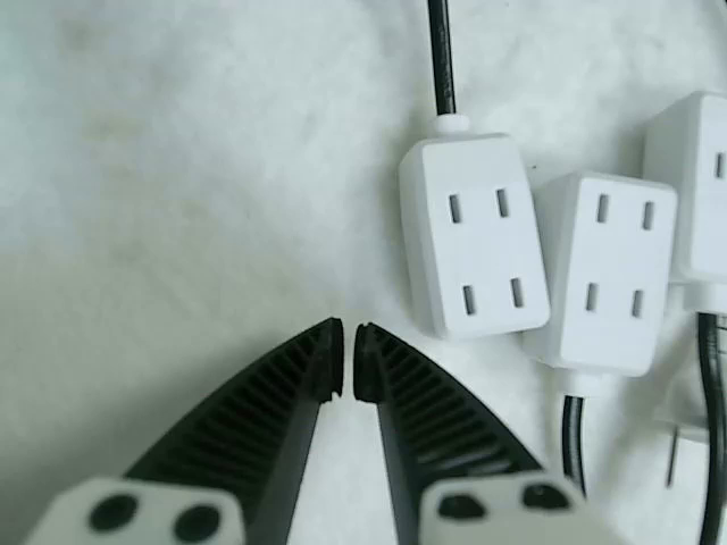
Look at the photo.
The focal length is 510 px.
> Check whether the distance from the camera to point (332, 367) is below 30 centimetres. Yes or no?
yes
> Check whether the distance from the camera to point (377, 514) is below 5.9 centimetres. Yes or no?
no
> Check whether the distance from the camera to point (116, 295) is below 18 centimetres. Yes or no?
yes
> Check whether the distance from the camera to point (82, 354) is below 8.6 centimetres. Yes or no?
no
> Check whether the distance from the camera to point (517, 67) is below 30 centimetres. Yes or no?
yes
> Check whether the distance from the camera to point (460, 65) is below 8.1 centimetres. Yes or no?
no
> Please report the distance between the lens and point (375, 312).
The distance between the camera and point (375, 312) comes out to 13.8 centimetres.
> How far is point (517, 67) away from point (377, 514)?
distance from point (517, 67) to point (377, 514) is roughly 13.1 centimetres
